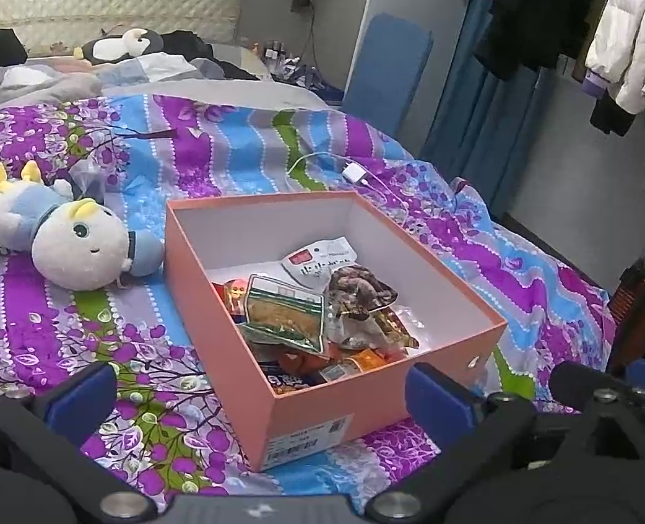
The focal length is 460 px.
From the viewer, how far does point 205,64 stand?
4.713 feet

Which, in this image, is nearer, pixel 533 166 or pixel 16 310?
pixel 16 310

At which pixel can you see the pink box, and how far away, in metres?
(318, 366), 0.521 metres

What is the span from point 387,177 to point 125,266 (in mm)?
695

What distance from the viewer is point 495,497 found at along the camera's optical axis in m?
0.06

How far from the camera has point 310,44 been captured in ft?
7.36

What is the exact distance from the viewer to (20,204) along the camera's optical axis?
20.26 inches

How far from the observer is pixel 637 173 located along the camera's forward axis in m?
1.86

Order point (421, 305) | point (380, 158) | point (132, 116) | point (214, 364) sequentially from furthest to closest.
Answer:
1. point (380, 158)
2. point (132, 116)
3. point (421, 305)
4. point (214, 364)

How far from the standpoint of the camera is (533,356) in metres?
0.61

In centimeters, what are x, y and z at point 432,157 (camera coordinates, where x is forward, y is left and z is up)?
(271.6, -67.6, 62.6)

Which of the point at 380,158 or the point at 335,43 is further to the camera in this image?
the point at 335,43

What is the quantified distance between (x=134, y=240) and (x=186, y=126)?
38.2cm

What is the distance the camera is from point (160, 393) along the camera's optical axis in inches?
17.92

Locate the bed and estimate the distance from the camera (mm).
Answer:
[200,161], 873 mm

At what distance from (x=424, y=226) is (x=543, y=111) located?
180.5 centimetres

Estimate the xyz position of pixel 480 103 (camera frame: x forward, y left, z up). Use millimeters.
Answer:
(2367, -897, 868)

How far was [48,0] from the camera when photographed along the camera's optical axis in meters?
1.45

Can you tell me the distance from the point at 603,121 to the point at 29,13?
2.37 meters
